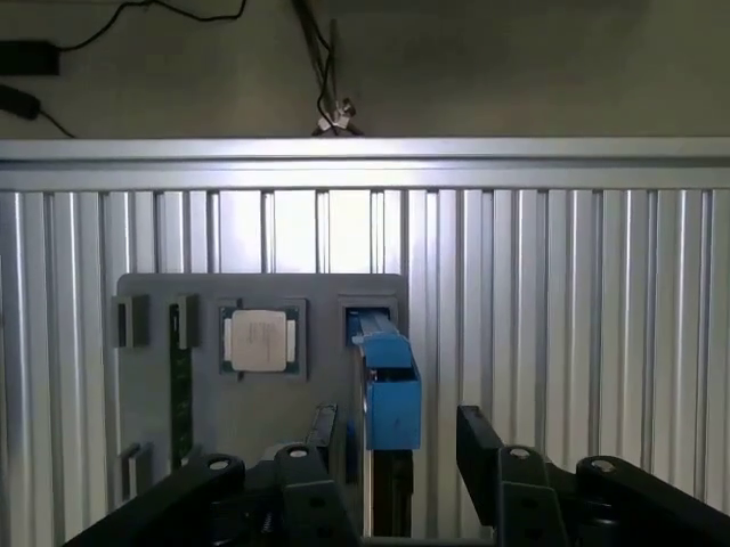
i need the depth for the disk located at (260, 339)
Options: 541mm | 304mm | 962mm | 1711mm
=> 304mm
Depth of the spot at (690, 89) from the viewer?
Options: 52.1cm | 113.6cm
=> 113.6cm
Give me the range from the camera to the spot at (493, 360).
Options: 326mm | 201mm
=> 326mm
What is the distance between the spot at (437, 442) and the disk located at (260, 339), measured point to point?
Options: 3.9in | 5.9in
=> 5.9in
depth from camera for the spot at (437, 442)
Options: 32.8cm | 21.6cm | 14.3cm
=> 32.8cm
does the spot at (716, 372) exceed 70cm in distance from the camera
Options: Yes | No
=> No
